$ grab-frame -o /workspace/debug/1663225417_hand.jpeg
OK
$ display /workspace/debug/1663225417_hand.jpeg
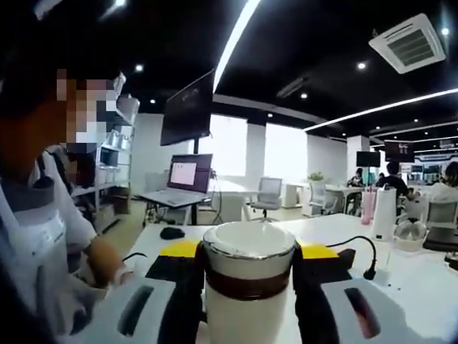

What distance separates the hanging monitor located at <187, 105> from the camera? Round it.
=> Approximately 0.9 m.
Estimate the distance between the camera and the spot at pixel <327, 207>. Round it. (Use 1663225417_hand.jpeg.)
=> Somewhere near 2.8 m.
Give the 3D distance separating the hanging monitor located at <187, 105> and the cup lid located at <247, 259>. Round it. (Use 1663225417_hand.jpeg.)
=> 1.0 m
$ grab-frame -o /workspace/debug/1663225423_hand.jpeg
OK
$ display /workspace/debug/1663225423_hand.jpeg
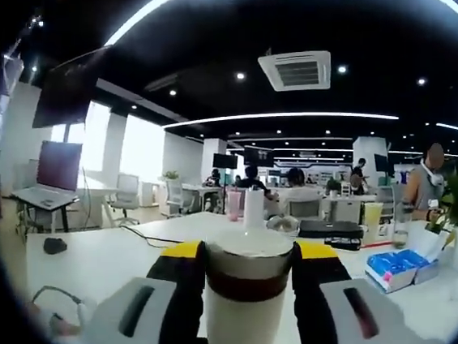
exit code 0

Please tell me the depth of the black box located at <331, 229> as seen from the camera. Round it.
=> 0.7 m or so.
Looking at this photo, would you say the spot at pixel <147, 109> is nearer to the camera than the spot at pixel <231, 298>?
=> nope
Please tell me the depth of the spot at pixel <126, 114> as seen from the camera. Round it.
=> 4.1 m or so.
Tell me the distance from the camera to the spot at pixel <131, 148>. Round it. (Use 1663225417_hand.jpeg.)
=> I'd say 3.0 m.
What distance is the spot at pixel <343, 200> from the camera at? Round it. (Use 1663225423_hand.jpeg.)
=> It's roughly 2.2 m from the lens.
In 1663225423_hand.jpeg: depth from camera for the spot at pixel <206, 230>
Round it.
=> Estimated at 0.8 m.
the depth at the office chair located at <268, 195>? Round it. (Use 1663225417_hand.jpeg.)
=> About 3.1 m from the camera.
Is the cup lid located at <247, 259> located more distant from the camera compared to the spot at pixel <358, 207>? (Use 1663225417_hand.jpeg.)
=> nope
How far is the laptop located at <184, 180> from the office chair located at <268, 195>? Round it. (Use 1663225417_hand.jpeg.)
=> Estimated: 2.3 m.
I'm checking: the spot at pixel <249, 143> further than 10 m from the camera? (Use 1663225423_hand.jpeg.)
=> nope
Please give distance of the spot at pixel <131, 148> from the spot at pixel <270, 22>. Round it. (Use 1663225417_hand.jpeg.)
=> Close to 3.2 m.
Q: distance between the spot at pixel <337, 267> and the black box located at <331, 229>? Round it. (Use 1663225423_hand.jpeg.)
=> approx 0.8 m
